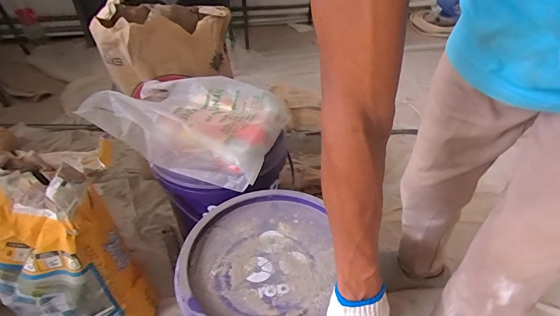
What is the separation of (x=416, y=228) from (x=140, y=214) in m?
0.801

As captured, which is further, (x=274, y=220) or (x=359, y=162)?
(x=274, y=220)

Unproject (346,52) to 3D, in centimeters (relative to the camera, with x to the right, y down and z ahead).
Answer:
(5.3, -8.2, 28.0)

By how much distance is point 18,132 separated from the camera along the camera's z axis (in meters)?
1.328

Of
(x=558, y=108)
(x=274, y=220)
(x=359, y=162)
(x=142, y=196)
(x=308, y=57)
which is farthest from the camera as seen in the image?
(x=308, y=57)

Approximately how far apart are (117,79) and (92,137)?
0.573 meters

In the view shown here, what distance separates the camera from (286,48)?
75.25 inches

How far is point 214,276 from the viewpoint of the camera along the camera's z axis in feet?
1.862

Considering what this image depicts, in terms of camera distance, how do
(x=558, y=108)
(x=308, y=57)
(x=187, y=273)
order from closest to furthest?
(x=558, y=108), (x=187, y=273), (x=308, y=57)

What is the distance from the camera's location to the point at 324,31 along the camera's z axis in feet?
0.928

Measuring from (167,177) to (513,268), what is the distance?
24.69 inches

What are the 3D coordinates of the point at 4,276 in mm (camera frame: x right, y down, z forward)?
(-499, 216, 682)

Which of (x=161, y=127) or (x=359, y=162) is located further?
(x=161, y=127)

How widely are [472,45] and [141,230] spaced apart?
0.966 m

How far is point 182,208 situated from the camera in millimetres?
813

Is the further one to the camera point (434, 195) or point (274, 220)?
point (274, 220)

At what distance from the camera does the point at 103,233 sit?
69.1cm

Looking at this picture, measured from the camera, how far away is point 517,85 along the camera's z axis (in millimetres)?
393

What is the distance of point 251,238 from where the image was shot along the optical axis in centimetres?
62.9

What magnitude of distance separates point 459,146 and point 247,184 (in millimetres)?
385

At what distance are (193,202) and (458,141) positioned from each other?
53.6 cm

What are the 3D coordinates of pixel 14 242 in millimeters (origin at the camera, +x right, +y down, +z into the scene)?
(-476, 154, 677)

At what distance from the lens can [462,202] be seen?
622mm
